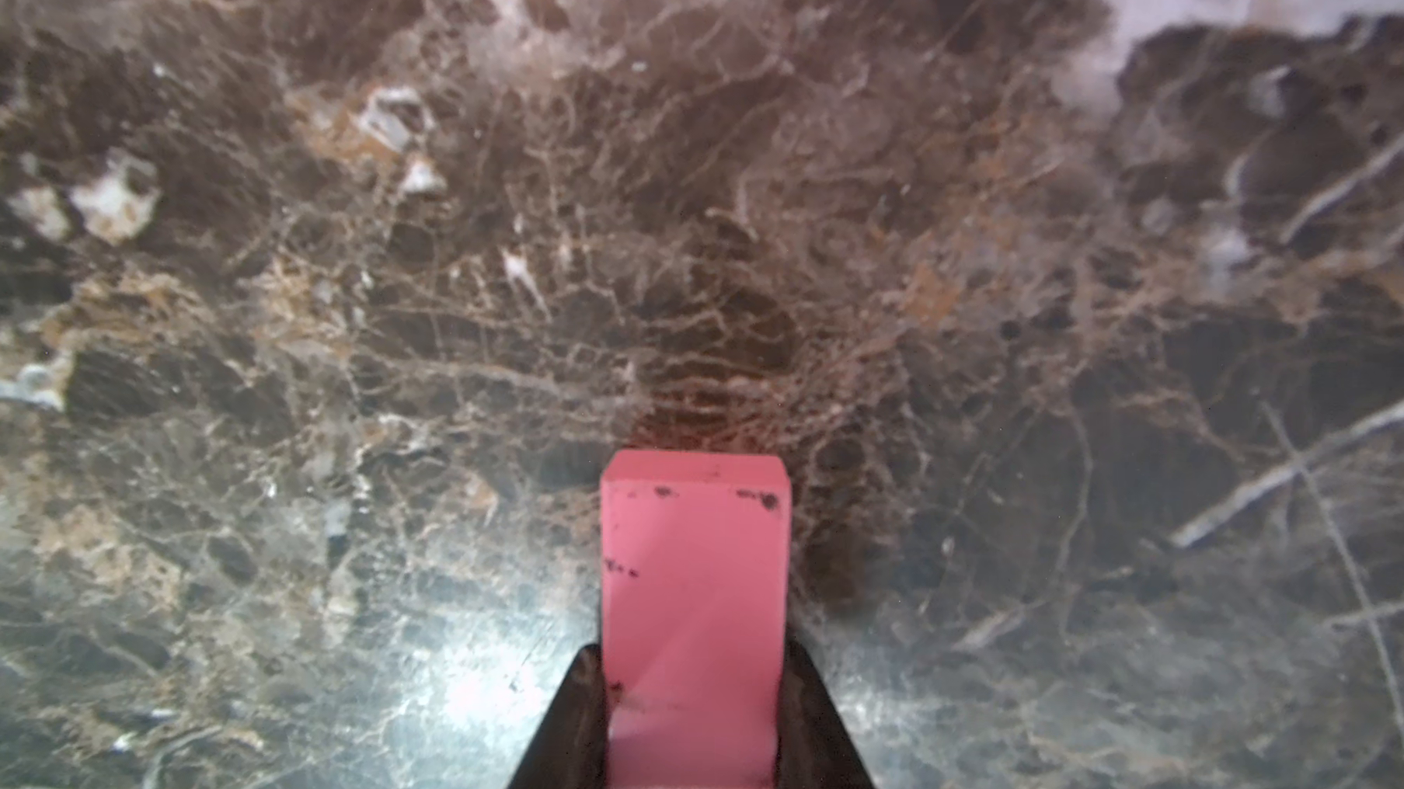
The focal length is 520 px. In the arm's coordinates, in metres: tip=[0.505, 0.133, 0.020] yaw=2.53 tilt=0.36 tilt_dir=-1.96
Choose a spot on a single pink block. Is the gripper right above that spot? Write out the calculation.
Single pink block: at (694, 576)
Going straight down, the gripper lands at: (686, 667)
Error right in the image ~ 0.002 m
Error up in the image ~ 0.022 m
Image right, in the arm's axes = (cos(yaw), sin(yaw)) = (cos(2.53), sin(2.53)) = (-0.819, 0.574)
Image up, in the arm's axes = (-sin(yaw), cos(yaw)) = (-0.574, -0.819)
Move = error right * image right + error up * image up = 0.002 * (-0.819, 0.574) + 0.022 * (-0.574, -0.819) = (-0.014, -0.017) m
Goal = tip + move = (0.505, 0.133) + (-0.014, -0.017) = (0.491, 0.116) m
Length of the move = sqrt((-0.014)**2 + (-0.017)**2) = 0.022 m
Lined up (within 0.02 m)? 0.022 >= 0.02, so no
